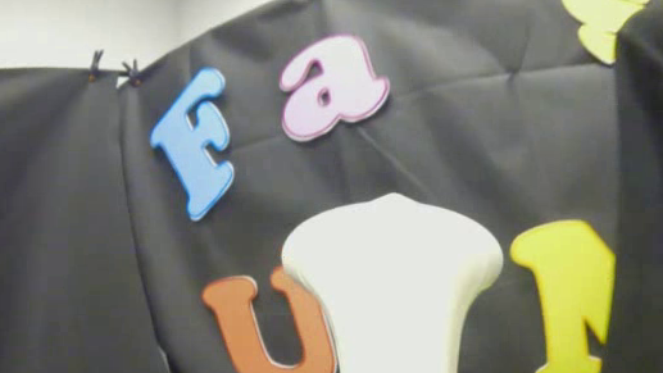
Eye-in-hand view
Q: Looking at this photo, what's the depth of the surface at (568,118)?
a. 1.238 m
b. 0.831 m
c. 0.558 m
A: c
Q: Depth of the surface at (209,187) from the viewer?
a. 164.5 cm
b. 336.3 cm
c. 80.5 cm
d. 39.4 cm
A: c
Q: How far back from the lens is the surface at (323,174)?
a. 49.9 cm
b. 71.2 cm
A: b
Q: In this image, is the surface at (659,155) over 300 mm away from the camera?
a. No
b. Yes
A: a
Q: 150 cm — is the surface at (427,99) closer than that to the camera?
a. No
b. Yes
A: b
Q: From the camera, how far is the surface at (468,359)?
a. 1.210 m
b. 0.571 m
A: b
